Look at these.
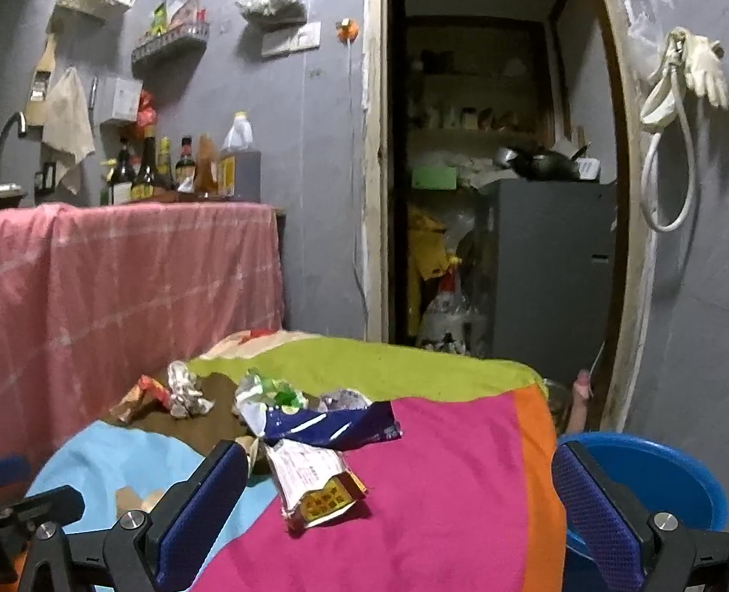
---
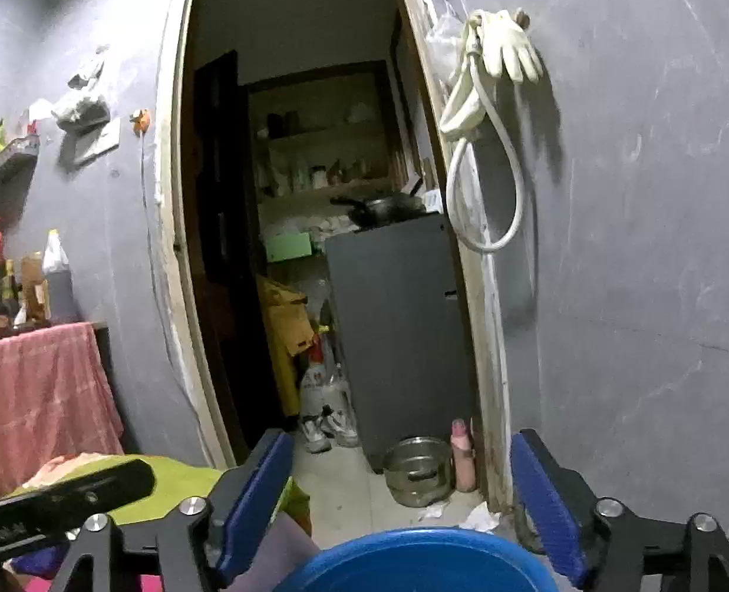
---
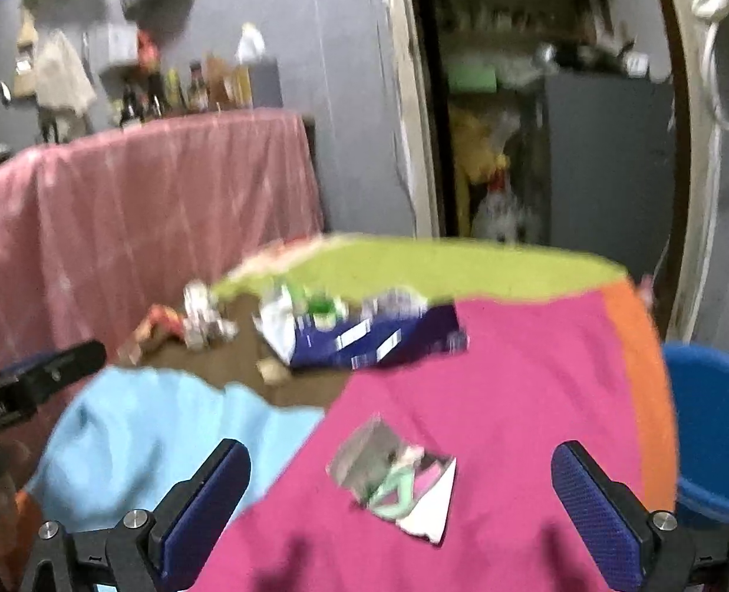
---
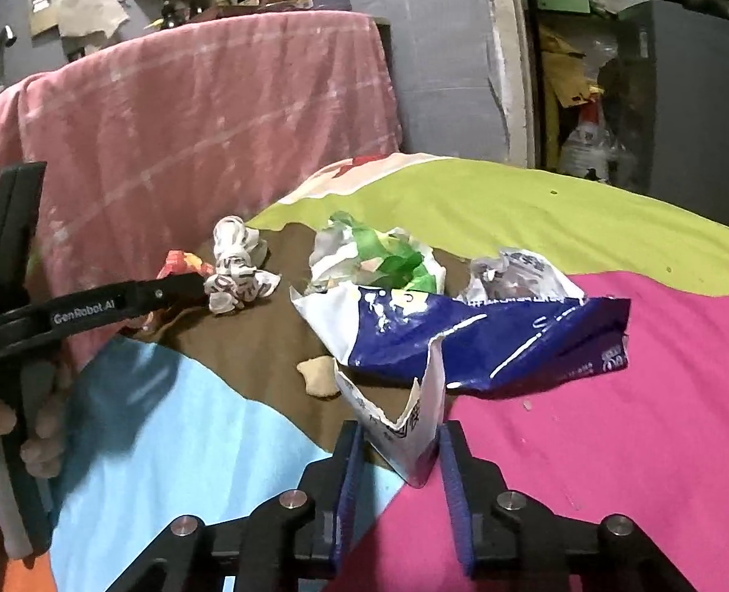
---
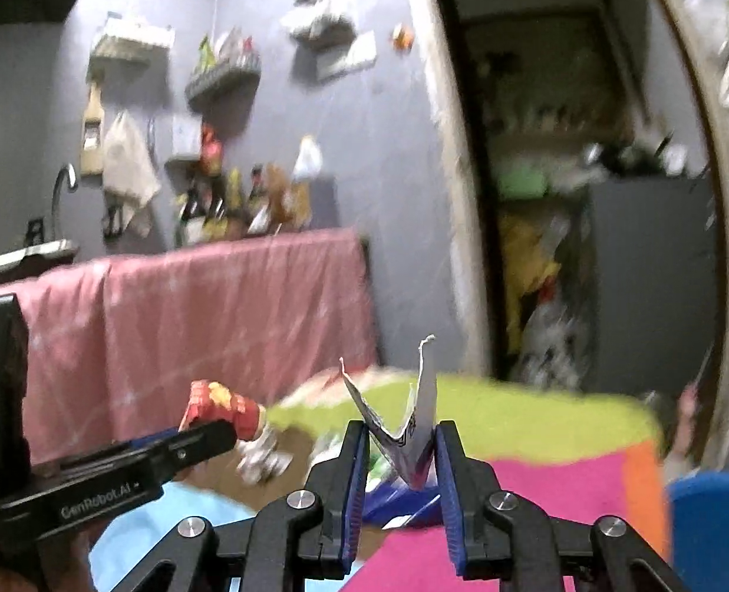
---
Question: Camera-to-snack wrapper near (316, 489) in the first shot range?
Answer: 7.9 inches.

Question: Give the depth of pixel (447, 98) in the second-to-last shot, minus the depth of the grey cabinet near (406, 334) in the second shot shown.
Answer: -21.2 inches.

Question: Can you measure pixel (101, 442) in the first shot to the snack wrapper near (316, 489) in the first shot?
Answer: 9.4 inches.

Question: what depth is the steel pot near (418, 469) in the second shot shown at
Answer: 39.2 inches.

